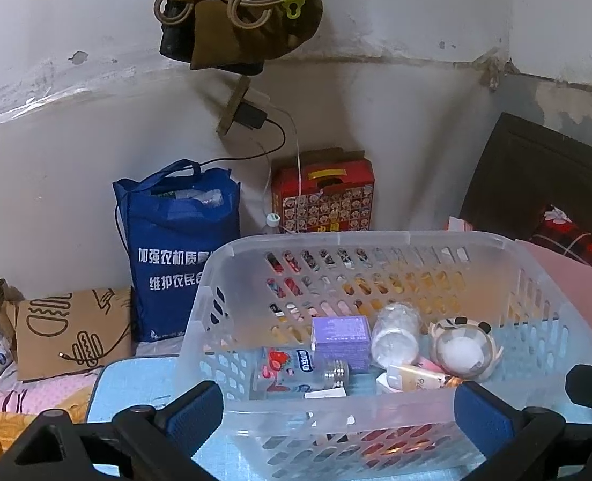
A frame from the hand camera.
1. what is distance of the point at (404,113) to the camera
Report lengths in metres.
1.046 meters.
2. Find the depth of the point at (481,224). Report lengths in metres.
1.184 meters.
3. Based on this photo, what's the distance between the point at (481,224) and the point at (404,113)? Report lengths in metres.
0.444 meters.
4. what is distance of the point at (577,221) to the camera
Report lengths in metres.
0.885 meters.
5. Given the point at (303,413) and the point at (397,220), return the one farther from the camera.
The point at (397,220).
6. am i right that the point at (276,293) is further from camera than the point at (582,15)
True or false?
False.
7. Quick check: how far is the point at (582,15) from the point at (276,293)? Report lengths in metres.
1.151 meters.
8. If you stretched a string from the point at (577,221) straight to the point at (303,413), how long would it be? Report lengths in metres.
1.029 meters.
